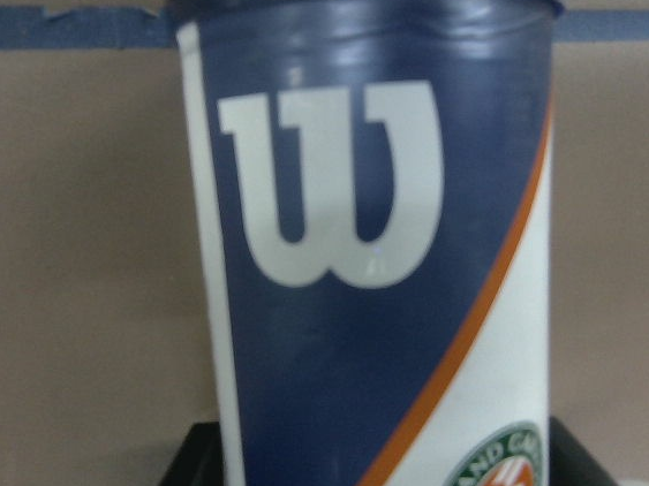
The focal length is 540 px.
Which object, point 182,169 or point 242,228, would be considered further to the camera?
point 182,169

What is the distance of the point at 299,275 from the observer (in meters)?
0.10

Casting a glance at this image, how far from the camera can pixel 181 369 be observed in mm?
152

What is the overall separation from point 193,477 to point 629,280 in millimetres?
163

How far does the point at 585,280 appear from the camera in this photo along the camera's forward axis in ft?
0.61

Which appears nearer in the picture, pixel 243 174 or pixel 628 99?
pixel 243 174

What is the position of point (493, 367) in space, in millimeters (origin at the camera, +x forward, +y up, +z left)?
(112, -26, -36)

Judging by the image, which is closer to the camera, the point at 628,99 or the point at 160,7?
the point at 160,7

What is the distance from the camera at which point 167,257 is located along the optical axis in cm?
14.6

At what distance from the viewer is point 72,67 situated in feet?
0.43

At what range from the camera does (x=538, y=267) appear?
0.397 feet

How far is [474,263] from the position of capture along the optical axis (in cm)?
10.7

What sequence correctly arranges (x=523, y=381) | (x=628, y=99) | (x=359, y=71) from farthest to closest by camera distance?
(x=628, y=99) > (x=523, y=381) > (x=359, y=71)

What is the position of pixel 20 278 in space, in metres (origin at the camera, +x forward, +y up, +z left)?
(0.136, -0.009, 0.077)

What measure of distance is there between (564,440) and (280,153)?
9.8 cm

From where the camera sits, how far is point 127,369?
148mm

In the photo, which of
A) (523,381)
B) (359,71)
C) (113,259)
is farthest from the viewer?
(113,259)

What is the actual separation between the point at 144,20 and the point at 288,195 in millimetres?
68

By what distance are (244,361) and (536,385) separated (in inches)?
2.64

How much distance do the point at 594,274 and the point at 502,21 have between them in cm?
11.7

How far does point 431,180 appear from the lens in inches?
4.00

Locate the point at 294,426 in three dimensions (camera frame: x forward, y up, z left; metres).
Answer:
(0.110, -0.038, 0.006)

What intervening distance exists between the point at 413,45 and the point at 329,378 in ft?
0.21
